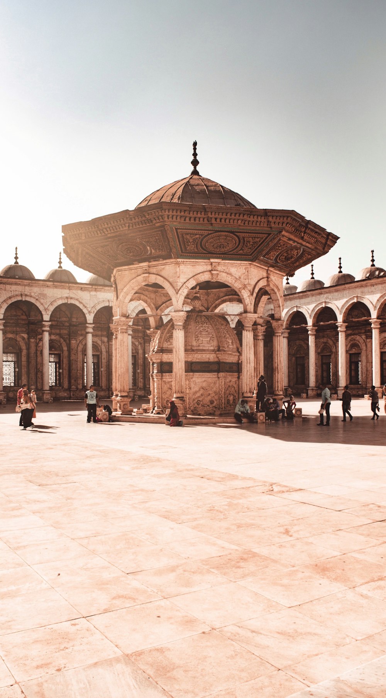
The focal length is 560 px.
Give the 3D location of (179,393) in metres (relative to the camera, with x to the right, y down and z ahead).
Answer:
(-0.36, 1.17, 14.76)

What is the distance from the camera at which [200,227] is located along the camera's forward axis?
554 inches

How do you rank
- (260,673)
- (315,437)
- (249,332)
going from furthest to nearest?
1. (249,332)
2. (315,437)
3. (260,673)

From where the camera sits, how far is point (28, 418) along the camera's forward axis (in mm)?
13500

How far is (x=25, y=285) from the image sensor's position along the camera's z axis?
29.0 metres

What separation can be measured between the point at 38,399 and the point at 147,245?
17.9 metres

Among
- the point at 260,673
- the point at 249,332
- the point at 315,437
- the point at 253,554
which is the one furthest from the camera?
the point at 249,332

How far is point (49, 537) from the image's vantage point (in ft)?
13.4

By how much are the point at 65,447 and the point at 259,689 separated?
26.0 ft

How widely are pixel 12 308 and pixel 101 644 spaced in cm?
3095

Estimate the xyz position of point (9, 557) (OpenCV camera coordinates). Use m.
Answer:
(-1.18, 1.34, 3.63)

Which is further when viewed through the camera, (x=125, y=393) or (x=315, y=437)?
(x=125, y=393)

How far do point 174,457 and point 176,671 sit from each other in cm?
603

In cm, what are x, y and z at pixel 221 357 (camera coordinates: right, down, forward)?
(80, 25, 1574)

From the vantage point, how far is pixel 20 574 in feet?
10.9

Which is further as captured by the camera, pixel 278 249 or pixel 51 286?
pixel 51 286

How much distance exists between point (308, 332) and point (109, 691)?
3268 centimetres

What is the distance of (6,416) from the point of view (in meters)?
19.0

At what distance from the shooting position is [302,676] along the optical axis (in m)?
2.18

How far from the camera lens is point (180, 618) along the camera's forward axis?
8.91ft

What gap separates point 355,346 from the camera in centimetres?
3412

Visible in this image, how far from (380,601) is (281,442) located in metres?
7.50

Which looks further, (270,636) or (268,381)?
(268,381)
